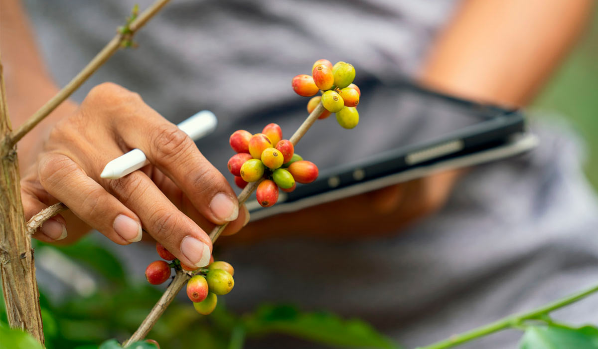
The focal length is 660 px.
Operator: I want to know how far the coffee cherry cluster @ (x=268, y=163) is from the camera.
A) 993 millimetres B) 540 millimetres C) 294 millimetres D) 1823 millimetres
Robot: C
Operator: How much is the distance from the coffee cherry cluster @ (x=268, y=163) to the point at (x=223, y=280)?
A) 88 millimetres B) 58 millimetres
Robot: B
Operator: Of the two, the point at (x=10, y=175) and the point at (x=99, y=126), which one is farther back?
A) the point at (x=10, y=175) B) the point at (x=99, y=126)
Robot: B
